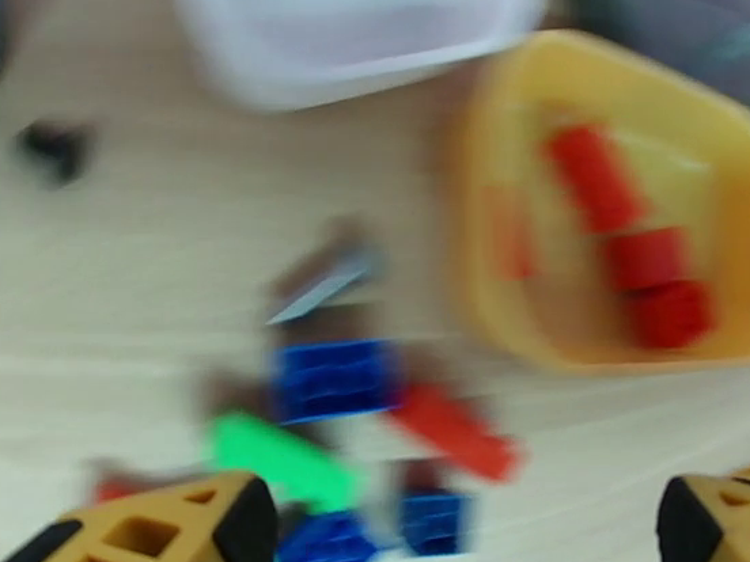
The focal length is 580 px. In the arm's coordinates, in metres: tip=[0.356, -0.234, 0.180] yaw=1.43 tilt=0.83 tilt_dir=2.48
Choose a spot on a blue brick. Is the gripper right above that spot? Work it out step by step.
Blue brick: pixel (328, 380)
Where the gripper would land: (288, 414)
Error right in the picture ~ 0.018 m
Error up in the picture ~ 0.015 m
Picture right, in the arm's axes = (cos(yaw), sin(yaw)) = (cos(1.43), sin(1.43)) = (0.140, 0.990)
Picture up, in the arm's axes = (-sin(yaw), cos(yaw)) = (-0.990, 0.140)
Move = error right * picture right + error up * picture up = 0.018 * (0.140, 0.990) + 0.015 * (-0.990, 0.140) = (-0.012, 0.020) m
Target = tip + move = (0.356, -0.234) + (-0.012, 0.020) = (0.344, -0.214) m
Distance to move = sqrt((-0.012)**2 + 0.020**2) = 0.023 m
Lined up (within 0.02 m)? 0.023 >= 0.02, so no
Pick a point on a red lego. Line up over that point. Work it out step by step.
Red lego: pixel (425, 411)
Where the gripper would land: (288, 414)
Error right in the picture ~ 0.058 m
Error up in the picture ~ 0.002 m
Picture right, in the arm's axes = (cos(yaw), sin(yaw)) = (cos(1.43), sin(1.43)) = (0.140, 0.990)
Picture up, in the arm's axes = (-sin(yaw), cos(yaw)) = (-0.990, 0.140)
Move = error right * picture right + error up * picture up = 0.058 * (0.140, 0.990) + 0.002 * (-0.990, 0.140) = (0.006, 0.058) m
Target = tip + move = (0.356, -0.234) + (0.006, 0.058) = (0.362, -0.176) m
Distance to move = sqrt(0.006**2 + 0.058**2) = 0.058 m
Already lined up (within 0.02 m)? 0.058 >= 0.02, so no
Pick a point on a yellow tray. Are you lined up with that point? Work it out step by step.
Yellow tray: pixel (701, 156)
Where the gripper would land: (288, 414)
Error right in the picture ~ 0.275 m
Error up in the picture ~ 0.161 m
Picture right, in the arm's axes = (cos(yaw), sin(yaw)) = (cos(1.43), sin(1.43)) = (0.140, 0.990)
Picture up, in the arm's axes = (-sin(yaw), cos(yaw)) = (-0.990, 0.140)
Move = error right * picture right + error up * picture up = 0.275 * (0.140, 0.990) + 0.161 * (-0.990, 0.140) = (-0.121, 0.295) m
Target = tip + move = (0.356, -0.234) + (-0.121, 0.295) = (0.235, 0.061) m
Distance to move = sqrt((-0.121)**2 + 0.295**2) = 0.319 m
Lined up (within 0.02 m)? 0.319 >= 0.02, so no
